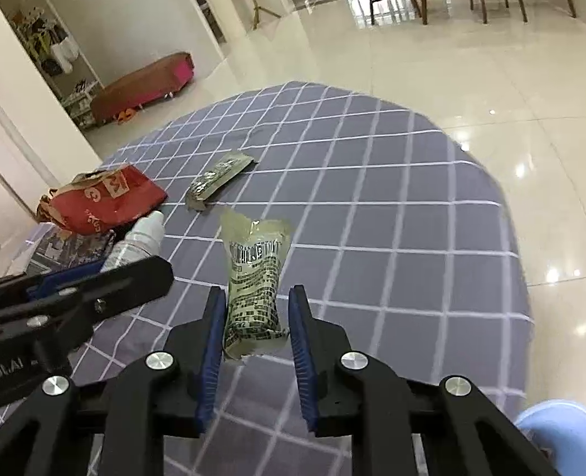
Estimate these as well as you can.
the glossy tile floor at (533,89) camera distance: 129 cm.
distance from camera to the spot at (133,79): 269 cm.
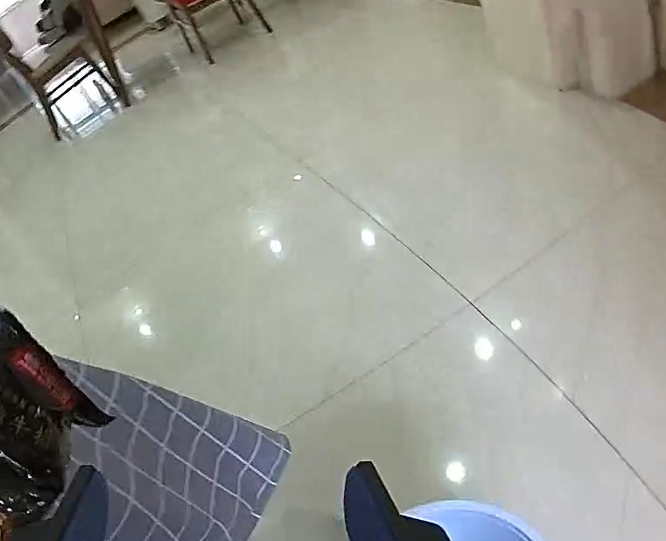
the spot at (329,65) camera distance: 211 cm.
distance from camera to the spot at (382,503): 10 cm.
